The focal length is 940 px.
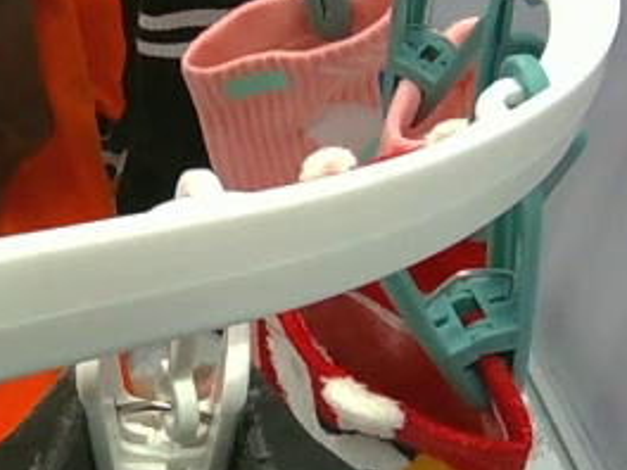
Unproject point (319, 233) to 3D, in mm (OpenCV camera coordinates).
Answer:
(0, 0, 113)

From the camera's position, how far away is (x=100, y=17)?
51.2cm

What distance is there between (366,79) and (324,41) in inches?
0.73

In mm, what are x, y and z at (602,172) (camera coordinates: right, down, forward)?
(167, -36, 579)

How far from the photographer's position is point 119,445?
0.123 m

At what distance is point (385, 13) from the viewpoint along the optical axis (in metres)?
0.306

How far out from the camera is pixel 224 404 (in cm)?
12.3

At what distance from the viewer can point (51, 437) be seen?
0.107 metres

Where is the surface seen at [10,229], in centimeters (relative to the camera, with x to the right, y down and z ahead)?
(-19.2, -0.4, 57.3)

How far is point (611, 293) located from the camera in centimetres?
59.5

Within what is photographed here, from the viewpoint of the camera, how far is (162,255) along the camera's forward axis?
10.3cm

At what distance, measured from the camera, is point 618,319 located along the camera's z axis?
0.595 metres

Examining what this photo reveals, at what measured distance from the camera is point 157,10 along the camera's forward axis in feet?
1.200

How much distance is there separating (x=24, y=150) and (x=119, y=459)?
1.442 ft
